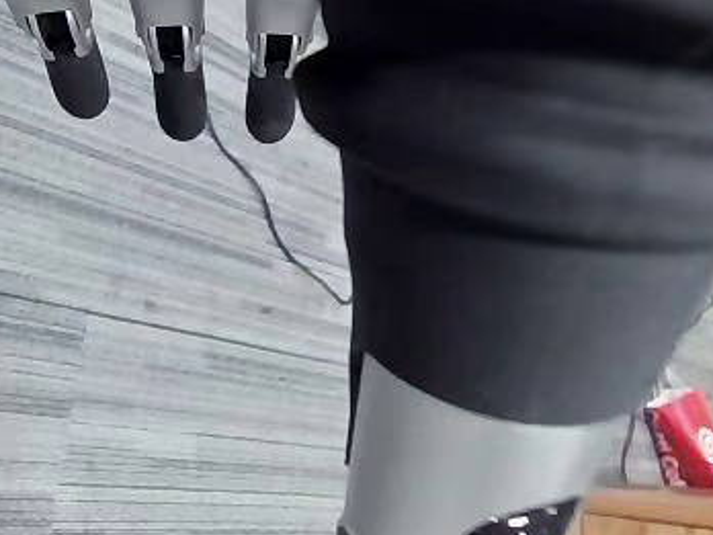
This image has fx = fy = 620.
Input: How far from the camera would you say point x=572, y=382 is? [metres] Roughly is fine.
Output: 0.08 m
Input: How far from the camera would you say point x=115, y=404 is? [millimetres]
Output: 655 mm
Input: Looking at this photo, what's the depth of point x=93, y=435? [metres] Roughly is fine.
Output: 0.64 m
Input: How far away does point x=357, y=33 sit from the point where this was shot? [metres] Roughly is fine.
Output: 0.06 m
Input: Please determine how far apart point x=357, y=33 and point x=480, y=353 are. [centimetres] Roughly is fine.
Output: 4 cm
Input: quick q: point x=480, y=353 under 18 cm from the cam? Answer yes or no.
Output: yes
